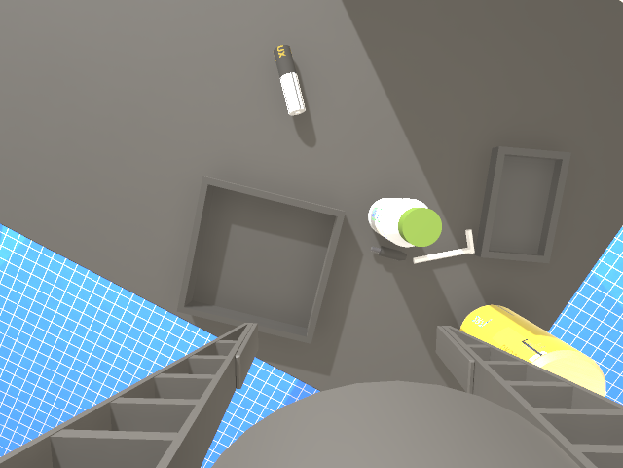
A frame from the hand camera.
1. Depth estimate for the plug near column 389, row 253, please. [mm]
331 millimeters
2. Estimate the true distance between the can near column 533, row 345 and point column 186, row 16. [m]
0.468 meters
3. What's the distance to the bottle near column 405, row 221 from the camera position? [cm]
22.4 centimeters
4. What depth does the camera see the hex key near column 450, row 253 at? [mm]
335 millimeters
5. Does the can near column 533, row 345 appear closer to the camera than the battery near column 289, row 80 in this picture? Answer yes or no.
yes
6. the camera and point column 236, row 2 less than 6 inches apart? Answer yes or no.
no
